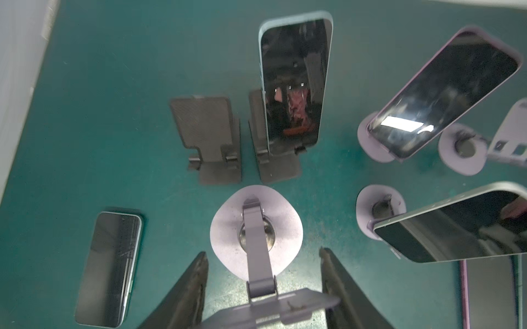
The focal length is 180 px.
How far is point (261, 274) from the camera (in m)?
0.116
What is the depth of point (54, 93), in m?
0.332
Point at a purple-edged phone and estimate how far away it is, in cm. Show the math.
Location: (473, 64)
Endpoints: (420, 70), (464, 113)
Apparent size = √((464 - 420)² + (113 - 70)²) = 62 px
True size ≈ 7.2 cm
Distance from the camera = focal length · true size / apparent size = 180 · 7.2 / 62 = 20.9 cm
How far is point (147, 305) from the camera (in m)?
0.274
